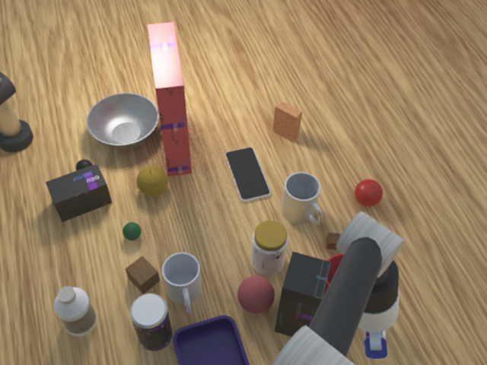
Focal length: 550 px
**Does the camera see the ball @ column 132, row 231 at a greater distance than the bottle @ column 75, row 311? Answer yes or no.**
yes

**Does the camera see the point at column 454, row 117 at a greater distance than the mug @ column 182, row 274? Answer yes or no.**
yes

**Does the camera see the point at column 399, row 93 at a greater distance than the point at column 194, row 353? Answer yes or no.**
yes

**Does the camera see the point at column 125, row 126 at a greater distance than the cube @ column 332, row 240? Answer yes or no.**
yes

